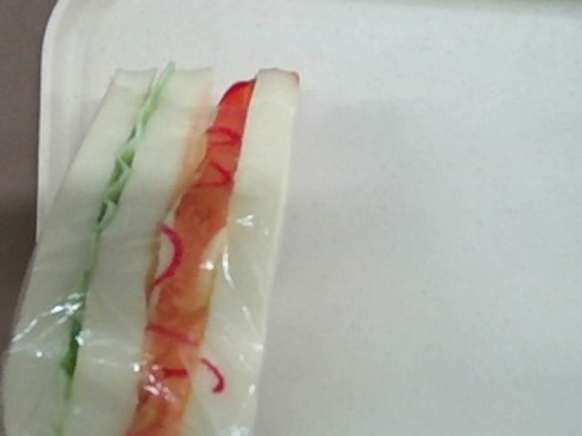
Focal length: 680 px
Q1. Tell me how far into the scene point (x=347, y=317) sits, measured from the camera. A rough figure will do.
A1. 23 cm.

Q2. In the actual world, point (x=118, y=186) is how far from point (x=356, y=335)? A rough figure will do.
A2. 12 cm.

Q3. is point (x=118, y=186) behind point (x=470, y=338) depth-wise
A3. No.

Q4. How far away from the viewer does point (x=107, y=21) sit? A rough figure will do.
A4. 21 cm.

